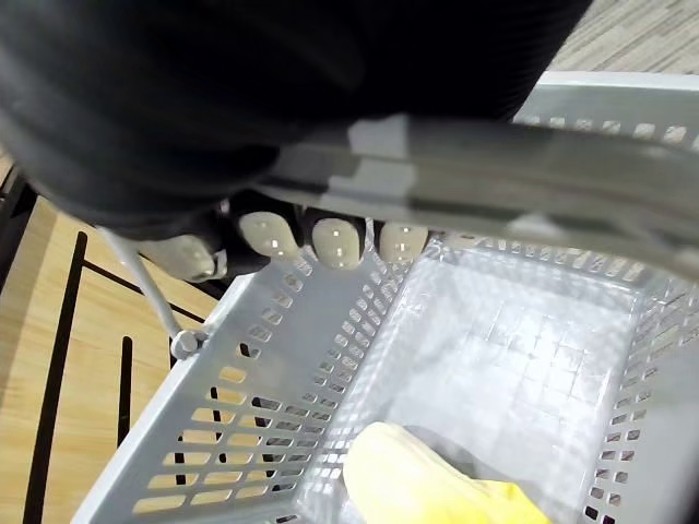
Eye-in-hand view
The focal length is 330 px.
Please tell me the depth of the surface at 677,127 as seen from the camera. Use centimeters. Digits only.
Answer:
15.9
For the surface at 662,286 and the surface at 335,204, which is farther from the camera?
Answer:
surface at 662,286
Tell me the distance between the camera and the surface at 227,298. Use centimeters. Digits only.
Answer:
20.6
